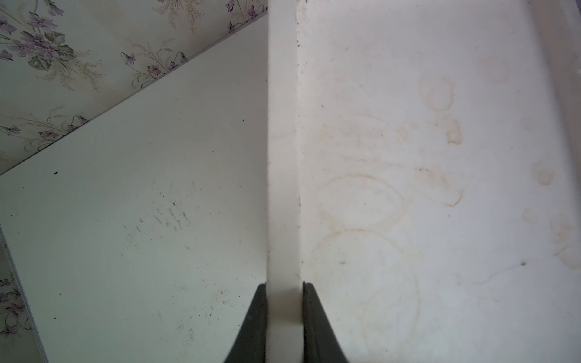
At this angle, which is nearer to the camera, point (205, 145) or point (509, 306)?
point (509, 306)

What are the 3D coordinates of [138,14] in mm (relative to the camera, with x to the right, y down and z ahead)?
(-247, -256, 338)

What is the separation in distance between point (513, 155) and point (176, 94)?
0.478m

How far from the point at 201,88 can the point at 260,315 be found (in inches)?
16.88

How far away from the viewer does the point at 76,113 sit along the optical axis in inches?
15.72

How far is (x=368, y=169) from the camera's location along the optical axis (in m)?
0.121

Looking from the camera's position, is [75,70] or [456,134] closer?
[456,134]

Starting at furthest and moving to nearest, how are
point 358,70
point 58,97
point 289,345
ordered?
point 58,97 → point 358,70 → point 289,345

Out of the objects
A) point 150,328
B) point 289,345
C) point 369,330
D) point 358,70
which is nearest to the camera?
point 289,345

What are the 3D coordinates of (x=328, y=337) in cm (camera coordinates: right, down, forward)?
(1.3, 4.6, 6.3)

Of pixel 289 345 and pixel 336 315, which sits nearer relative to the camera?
pixel 289 345

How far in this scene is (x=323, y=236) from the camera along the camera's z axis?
0.377 feet

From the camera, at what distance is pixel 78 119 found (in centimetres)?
40.7

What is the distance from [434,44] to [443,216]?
0.103 metres

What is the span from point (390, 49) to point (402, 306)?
0.145 metres

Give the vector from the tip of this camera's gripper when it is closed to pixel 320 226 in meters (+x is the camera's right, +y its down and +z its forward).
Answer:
(0.019, -0.025, 0.021)

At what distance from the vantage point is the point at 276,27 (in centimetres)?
10.3

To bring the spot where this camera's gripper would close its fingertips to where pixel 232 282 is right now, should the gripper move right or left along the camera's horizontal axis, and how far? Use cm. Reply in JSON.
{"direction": "left", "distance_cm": 9.2}

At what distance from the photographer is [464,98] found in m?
0.126

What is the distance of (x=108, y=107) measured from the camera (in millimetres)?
422

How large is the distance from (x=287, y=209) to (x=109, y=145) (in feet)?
1.529

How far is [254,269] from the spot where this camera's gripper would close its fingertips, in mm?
275

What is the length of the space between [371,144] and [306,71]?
6.0 cm

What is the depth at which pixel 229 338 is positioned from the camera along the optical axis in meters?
0.331

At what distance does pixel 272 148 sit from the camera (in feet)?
0.293

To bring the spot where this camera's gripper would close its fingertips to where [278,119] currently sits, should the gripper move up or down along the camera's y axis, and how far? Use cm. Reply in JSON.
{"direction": "up", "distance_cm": 7.6}

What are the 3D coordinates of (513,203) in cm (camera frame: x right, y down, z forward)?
(12.9, 1.3, 11.6)
